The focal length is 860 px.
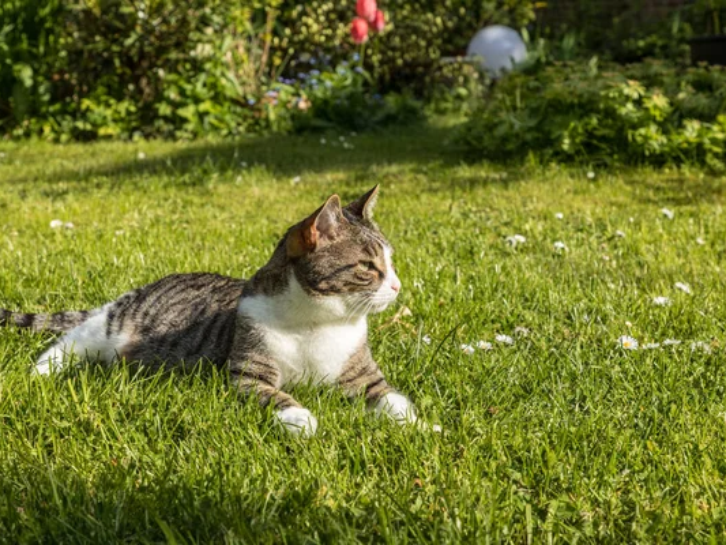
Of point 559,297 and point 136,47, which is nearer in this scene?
point 559,297

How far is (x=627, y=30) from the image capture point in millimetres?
14206

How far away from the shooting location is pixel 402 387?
296 centimetres

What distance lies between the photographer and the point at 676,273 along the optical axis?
4.31m

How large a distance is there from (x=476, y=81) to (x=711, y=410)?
10.3 m

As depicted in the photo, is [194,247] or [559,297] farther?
[194,247]

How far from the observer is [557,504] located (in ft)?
6.86

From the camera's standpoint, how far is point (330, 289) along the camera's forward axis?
2.73 m

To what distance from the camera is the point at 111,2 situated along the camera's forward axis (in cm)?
936

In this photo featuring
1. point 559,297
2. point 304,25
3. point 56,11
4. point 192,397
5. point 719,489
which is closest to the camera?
point 719,489

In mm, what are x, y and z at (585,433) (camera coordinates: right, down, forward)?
(635, 462, 2478)

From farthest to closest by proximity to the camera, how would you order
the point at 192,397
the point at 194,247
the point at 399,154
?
the point at 399,154 > the point at 194,247 > the point at 192,397

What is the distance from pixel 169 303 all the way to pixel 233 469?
1.17 meters

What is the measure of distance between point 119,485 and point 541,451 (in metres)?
1.11

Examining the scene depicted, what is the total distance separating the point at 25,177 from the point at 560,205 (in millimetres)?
4477

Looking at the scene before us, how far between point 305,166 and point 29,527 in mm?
5997

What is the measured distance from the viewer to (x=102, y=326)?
3.22 m

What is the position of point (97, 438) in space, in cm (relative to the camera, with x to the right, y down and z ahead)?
(-75, 46, 241)

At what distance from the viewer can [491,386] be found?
2862mm

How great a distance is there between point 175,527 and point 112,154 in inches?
276

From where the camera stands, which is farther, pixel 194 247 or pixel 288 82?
pixel 288 82

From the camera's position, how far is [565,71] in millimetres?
8219

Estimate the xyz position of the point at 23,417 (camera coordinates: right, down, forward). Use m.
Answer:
(-0.99, 0.43, 2.50)
